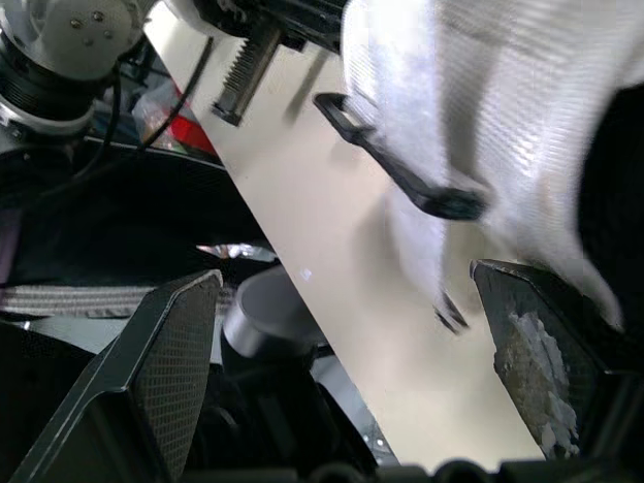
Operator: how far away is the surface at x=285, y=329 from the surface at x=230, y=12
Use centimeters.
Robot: 26.1cm.
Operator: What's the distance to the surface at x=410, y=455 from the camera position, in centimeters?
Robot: 13.9cm.
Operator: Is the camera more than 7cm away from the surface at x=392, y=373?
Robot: Yep.
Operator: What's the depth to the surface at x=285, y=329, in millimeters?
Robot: 357mm.
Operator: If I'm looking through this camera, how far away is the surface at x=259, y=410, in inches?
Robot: 11.7in.
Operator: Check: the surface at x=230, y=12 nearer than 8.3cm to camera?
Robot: Nope.
